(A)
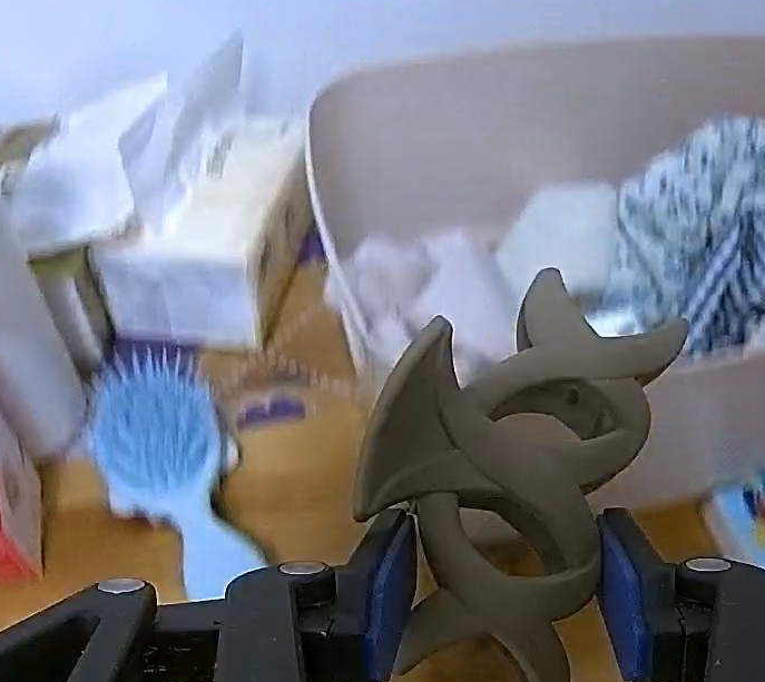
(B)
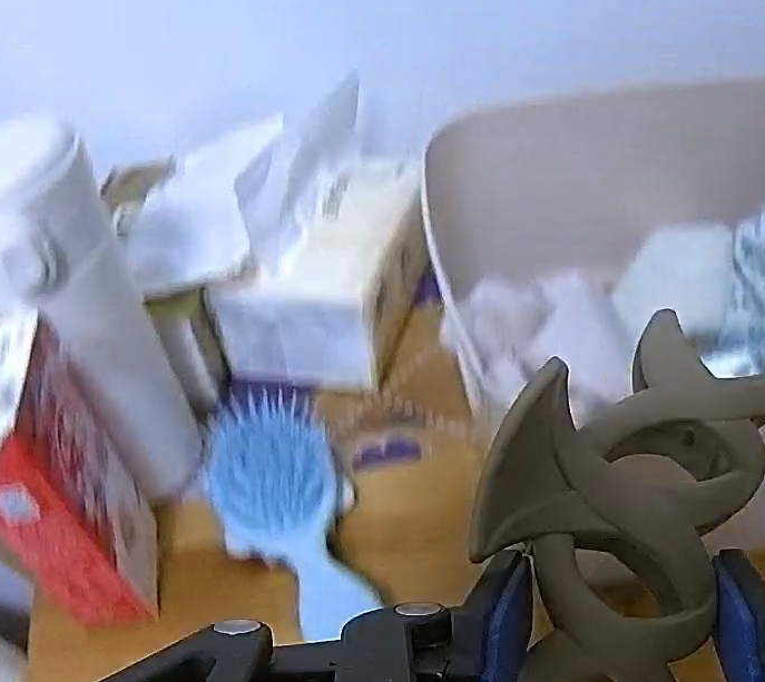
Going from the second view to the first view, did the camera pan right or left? Right.
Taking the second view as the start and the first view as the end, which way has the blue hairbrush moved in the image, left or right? Left.
